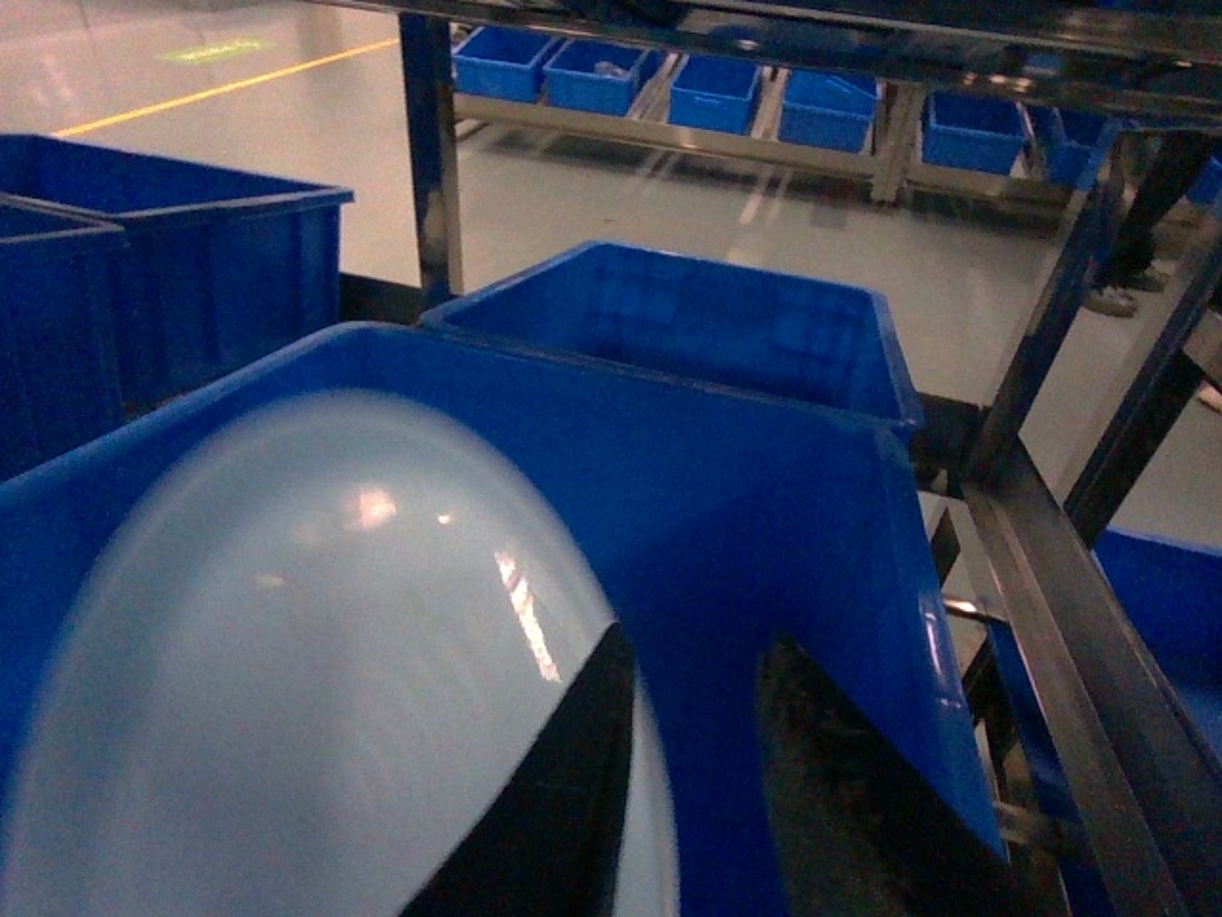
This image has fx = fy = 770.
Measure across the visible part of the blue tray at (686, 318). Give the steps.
Physical size ≈ 33.7 cm
Endpoints: (510, 278), (906, 369)
Apparent size = √((906 - 510)² + (369 - 278)²) = 406 px
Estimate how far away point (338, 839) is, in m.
0.167
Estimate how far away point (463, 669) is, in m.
0.164
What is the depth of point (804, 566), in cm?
45.4
